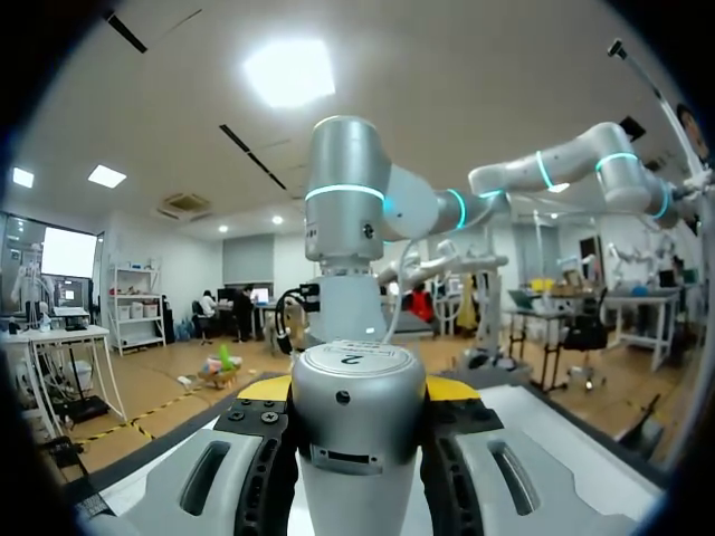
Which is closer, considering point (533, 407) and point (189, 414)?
point (533, 407)

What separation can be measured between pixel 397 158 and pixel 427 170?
22.02 inches

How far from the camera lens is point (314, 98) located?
162.4cm

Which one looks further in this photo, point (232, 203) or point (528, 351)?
point (232, 203)

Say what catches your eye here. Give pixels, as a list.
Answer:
- probe (358, 429)

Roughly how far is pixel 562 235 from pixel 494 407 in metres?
5.782

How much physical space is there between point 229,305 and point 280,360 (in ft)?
8.535

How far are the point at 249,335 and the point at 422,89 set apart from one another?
525.3 centimetres

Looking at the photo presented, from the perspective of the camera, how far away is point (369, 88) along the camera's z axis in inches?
60.99

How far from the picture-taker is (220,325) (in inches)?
177.63

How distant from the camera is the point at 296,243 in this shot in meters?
5.228

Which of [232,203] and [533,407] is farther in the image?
[232,203]

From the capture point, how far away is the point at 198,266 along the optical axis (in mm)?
4700

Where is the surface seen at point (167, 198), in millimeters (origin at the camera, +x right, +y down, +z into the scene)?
(-3253, -1299, 2762)

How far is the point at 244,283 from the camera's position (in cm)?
515.0

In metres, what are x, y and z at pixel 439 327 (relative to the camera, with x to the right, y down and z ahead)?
(1.592, 1.072, 4.681)

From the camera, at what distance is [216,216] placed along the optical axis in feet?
12.799

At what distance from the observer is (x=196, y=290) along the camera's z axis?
15.067 ft
